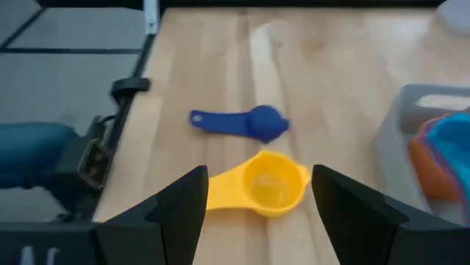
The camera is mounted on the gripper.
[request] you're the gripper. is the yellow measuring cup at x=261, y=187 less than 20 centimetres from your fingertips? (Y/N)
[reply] Y.
